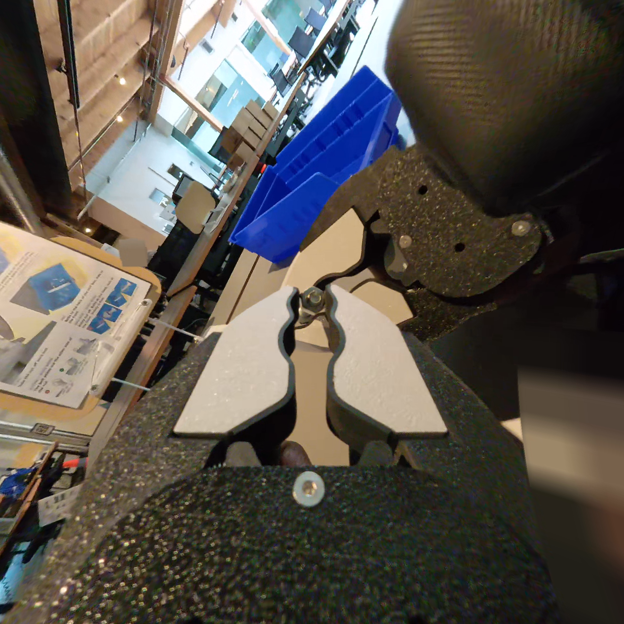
The 3D distance between the spot at column 358, row 152 and the spot at column 4, row 393 comes to 76.7 centimetres.
Of the pair the spot at column 29, row 576 and the spot at column 358, row 152, the one farther out is the spot at column 29, row 576.
The spot at column 4, row 393 has a depth from the camera of 46.9 centimetres.
The picture puts the spot at column 394, row 353 at a depth of 8.7 centimetres.
